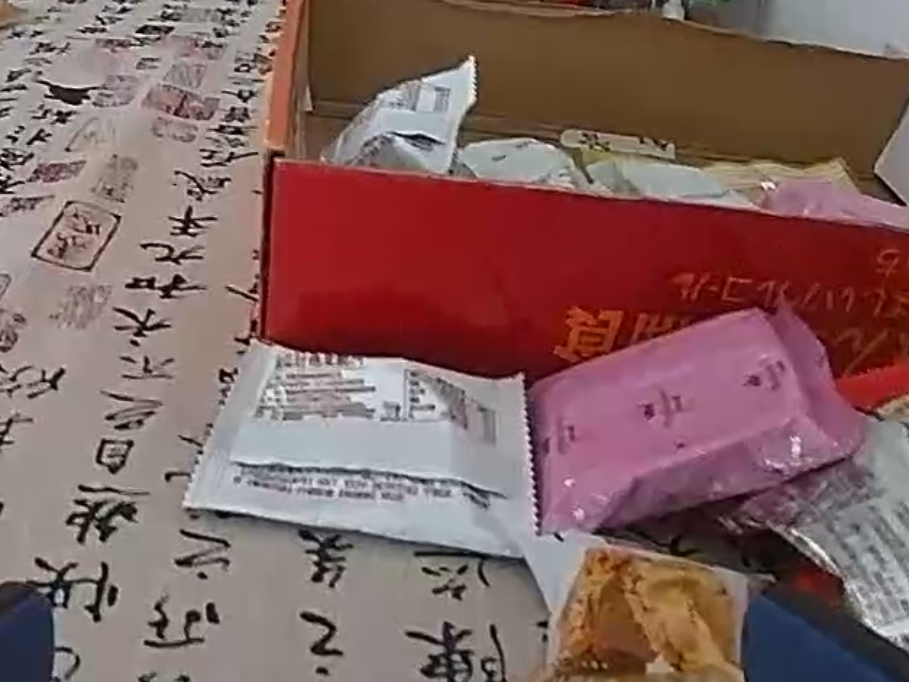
Input: If the photo is flipped horizontally, on which side of the white packet at pixel (348, 443) would the pink packet at pixel (709, 410) appear: right or left? Answer in JSON.
Output: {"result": "left"}
Input: Is it wrong to say the white packet at pixel (348, 443) isn't to the right of the pink packet at pixel (709, 410)? Answer in JSON.
Output: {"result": "no"}
